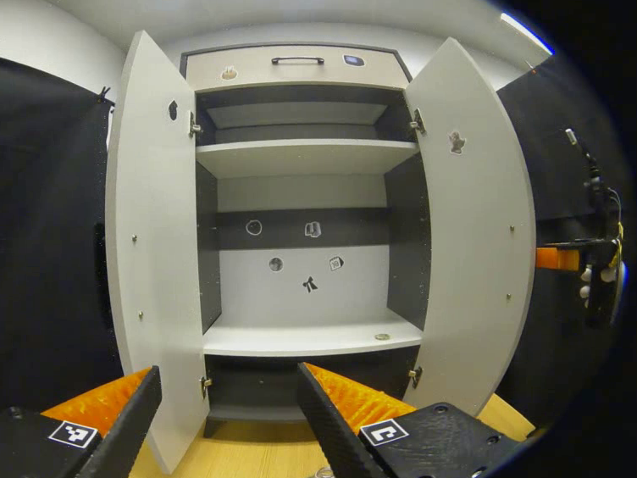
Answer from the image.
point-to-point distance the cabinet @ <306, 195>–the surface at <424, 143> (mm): 362
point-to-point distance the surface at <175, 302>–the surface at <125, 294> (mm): 130
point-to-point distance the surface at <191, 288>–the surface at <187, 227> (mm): 116
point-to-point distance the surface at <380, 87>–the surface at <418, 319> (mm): 579
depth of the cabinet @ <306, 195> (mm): 730
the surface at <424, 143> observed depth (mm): 490
